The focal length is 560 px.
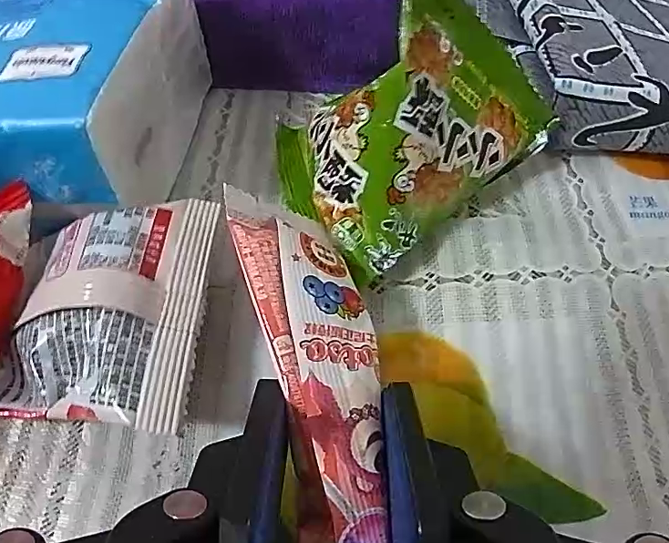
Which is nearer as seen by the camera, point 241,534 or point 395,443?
point 241,534

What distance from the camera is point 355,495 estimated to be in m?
0.099

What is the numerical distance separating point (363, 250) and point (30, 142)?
91mm

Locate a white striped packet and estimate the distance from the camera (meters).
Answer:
(118, 315), 0.125 meters

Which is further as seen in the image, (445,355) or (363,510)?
(445,355)

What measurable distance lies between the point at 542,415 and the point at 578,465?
16 mm

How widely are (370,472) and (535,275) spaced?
8.3 centimetres

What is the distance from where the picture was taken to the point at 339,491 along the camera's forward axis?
0.099 m

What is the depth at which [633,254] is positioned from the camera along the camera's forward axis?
0.158 meters

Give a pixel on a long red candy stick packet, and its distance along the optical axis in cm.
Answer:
[324,356], 11.3 cm

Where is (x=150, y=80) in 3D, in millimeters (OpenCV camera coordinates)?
(-54, -56, 153)

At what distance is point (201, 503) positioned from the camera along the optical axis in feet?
0.255

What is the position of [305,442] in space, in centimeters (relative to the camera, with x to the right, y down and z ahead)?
(-0.5, 3.2, 10.3)

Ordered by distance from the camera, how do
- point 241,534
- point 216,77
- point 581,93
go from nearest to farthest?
point 241,534
point 581,93
point 216,77

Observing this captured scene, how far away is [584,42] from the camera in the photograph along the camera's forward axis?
16.4 cm

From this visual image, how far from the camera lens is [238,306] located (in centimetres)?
15.4

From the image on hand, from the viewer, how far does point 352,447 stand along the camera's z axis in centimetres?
10.3

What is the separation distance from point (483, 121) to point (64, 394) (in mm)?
126

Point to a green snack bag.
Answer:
(415, 133)

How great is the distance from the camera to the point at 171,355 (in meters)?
0.125
